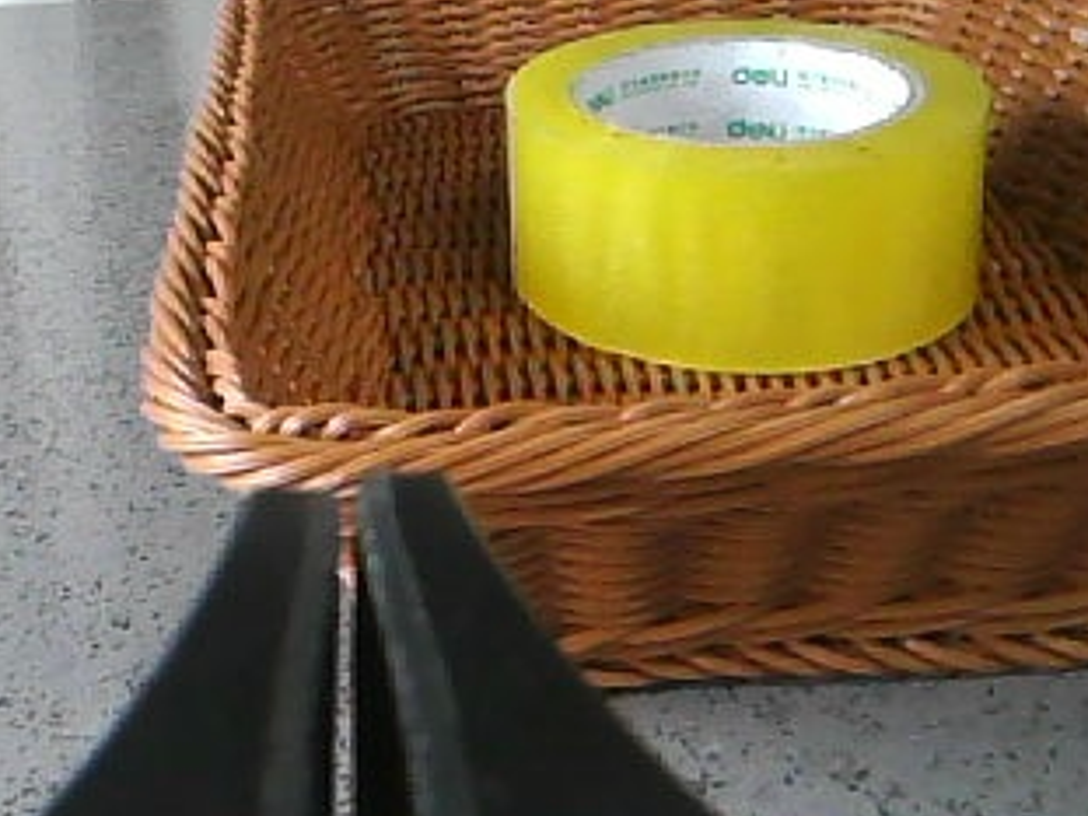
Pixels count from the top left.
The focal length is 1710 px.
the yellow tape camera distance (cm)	36.2
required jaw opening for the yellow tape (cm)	10.5
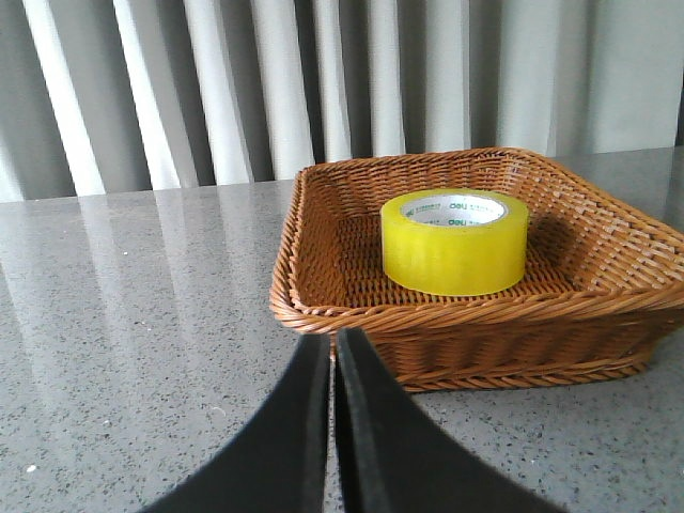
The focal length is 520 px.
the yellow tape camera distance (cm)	36.2
